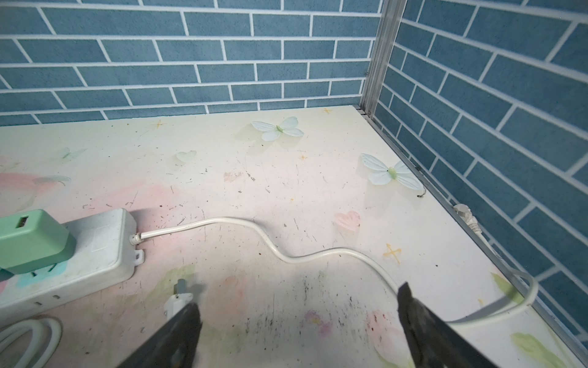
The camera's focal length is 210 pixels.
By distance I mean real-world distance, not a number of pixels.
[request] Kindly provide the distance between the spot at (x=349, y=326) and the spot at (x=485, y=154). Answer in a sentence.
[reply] I'd say 32.0 cm.
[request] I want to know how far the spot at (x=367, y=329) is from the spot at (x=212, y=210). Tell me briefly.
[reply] Looks like 23.1 cm.
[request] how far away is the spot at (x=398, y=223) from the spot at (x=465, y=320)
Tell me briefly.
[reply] Looks like 12.0 cm.
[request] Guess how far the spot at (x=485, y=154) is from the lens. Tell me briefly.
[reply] Estimated at 31.9 cm.
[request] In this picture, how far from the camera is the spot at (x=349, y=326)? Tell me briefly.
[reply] Estimated at 20.3 cm.
